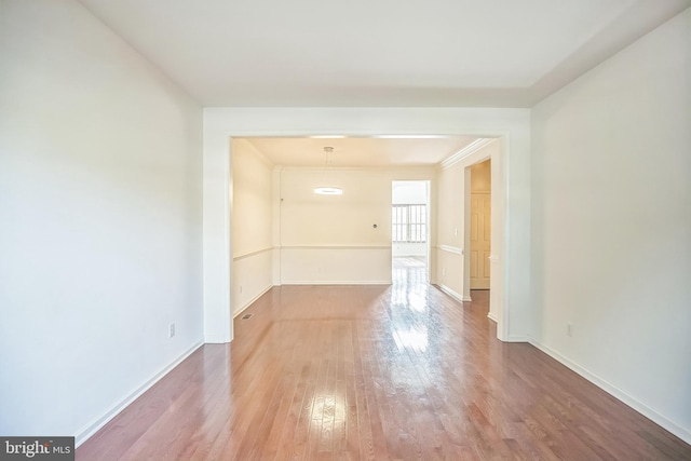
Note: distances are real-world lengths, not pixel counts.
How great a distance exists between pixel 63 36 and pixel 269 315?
368cm

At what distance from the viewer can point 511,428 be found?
1.98 m

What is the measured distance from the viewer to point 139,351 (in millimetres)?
2352

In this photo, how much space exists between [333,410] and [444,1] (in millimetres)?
2724

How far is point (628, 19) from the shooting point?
195cm

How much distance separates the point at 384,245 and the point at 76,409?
5720mm

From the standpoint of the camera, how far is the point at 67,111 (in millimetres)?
1720

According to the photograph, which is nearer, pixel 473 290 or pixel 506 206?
pixel 506 206

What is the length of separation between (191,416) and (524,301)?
11.1 feet

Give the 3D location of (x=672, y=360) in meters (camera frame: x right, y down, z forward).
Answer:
(2.10, 0.83, 1.96)

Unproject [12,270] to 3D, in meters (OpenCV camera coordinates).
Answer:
(-1.58, 0.19, 1.45)

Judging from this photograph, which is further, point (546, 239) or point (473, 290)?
point (473, 290)

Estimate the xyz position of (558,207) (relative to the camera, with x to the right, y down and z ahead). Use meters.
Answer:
(2.10, -0.22, 3.01)

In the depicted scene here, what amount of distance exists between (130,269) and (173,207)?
75cm

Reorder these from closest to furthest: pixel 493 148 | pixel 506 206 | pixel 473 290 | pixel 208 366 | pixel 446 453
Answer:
1. pixel 446 453
2. pixel 208 366
3. pixel 506 206
4. pixel 493 148
5. pixel 473 290

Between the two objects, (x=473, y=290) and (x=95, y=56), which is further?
(x=473, y=290)

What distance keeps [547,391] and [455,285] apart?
335 centimetres

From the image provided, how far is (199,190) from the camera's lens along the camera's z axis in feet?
10.9

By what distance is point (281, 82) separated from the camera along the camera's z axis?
2.78m

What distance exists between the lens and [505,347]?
332 cm

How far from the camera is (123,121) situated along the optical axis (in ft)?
7.09

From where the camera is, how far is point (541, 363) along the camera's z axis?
115 inches

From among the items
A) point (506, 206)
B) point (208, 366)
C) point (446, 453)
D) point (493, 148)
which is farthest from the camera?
point (493, 148)
